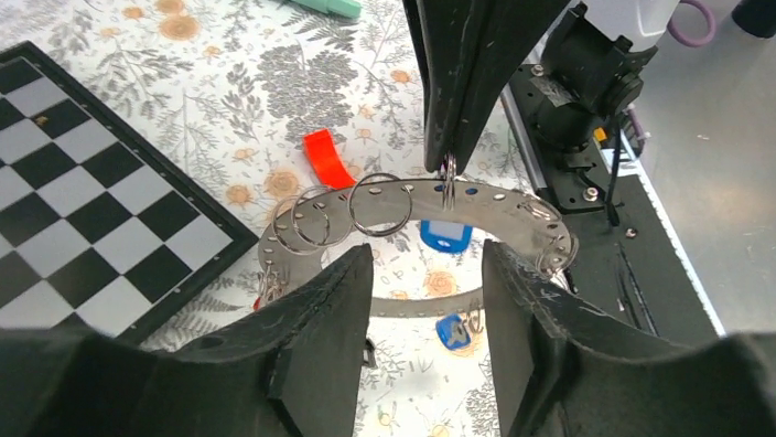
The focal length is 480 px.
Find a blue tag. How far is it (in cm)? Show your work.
Location: (448, 236)
Edge pixels: (420, 234), (469, 240)
Size in the image = sqrt((469 - 420)^2 + (240 - 234)^2) = 49 px
Actual size ≈ 2.0 cm
Distance = focal length * actual size / size in the image = 480 * 2.0 / 49 = 19.6 cm
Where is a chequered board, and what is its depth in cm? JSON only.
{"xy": [100, 240], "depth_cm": 35.9}
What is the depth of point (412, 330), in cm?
38.3
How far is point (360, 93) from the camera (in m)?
0.511
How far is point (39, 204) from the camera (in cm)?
36.6
